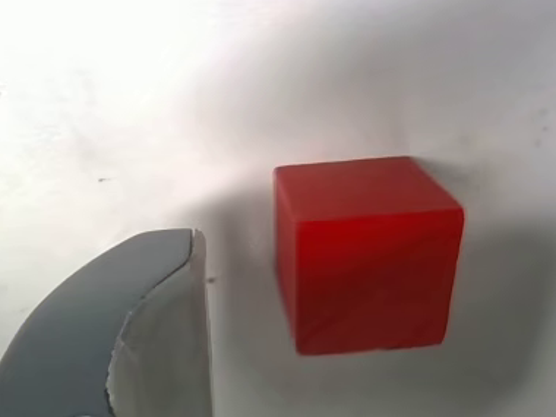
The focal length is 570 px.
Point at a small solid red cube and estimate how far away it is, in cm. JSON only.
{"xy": [369, 230], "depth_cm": 13.4}
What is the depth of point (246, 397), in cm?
21.2
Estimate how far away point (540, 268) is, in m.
0.186
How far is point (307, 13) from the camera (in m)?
0.145
